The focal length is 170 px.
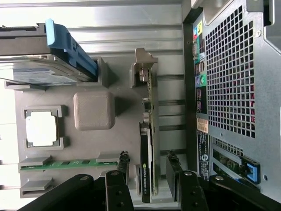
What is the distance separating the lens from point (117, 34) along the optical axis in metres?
0.269

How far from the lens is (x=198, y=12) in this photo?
22.3 centimetres

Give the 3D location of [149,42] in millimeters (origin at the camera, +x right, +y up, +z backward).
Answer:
(15, 102, -271)

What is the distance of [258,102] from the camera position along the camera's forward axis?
0.423 ft

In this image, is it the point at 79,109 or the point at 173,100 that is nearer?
the point at 79,109

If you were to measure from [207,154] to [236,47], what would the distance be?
0.165m

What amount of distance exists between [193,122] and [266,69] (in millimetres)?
149

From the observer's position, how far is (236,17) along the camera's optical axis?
15.2 cm

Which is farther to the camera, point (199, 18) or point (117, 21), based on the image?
point (117, 21)

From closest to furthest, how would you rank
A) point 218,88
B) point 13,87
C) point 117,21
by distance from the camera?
1. point 218,88
2. point 13,87
3. point 117,21

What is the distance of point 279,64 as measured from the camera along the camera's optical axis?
109 millimetres

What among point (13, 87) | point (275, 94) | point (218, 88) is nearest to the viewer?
point (275, 94)

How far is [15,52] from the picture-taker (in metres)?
0.113

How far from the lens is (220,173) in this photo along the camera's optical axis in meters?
0.226

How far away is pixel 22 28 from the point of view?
0.114 metres

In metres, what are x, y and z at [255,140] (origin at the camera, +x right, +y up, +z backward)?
(0.090, -0.026, -0.134)

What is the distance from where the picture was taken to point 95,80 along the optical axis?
9.07 inches

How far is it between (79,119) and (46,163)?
6.78 inches

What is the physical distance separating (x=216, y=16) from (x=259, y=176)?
0.164 metres

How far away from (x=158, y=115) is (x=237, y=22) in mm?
160

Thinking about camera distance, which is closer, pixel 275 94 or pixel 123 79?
pixel 275 94

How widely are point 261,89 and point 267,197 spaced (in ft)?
0.254

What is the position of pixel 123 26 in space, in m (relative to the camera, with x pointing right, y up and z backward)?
(-0.025, 0.126, -0.268)
